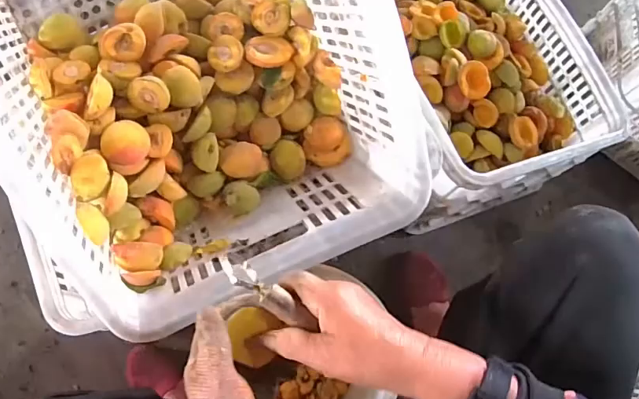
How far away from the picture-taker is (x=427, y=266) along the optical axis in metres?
0.77

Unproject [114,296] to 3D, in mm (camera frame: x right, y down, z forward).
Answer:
(-202, 93, 441)

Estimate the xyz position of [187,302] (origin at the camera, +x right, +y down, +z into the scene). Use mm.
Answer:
(-134, 104, 469)

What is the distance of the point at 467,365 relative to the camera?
0.32m

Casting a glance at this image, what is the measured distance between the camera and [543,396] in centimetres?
30.0

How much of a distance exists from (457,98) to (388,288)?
13.26 inches

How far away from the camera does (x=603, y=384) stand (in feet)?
1.20

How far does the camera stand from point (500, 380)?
306mm

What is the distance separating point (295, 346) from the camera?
0.34 meters

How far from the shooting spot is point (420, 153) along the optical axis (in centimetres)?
47.6

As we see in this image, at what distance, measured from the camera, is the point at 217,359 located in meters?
0.34

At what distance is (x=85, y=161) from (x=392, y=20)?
13.08 inches

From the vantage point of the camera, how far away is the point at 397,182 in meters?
0.53

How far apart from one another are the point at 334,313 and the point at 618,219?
0.28 metres

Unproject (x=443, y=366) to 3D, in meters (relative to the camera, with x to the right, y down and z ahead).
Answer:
(0.089, 0.110, 0.313)
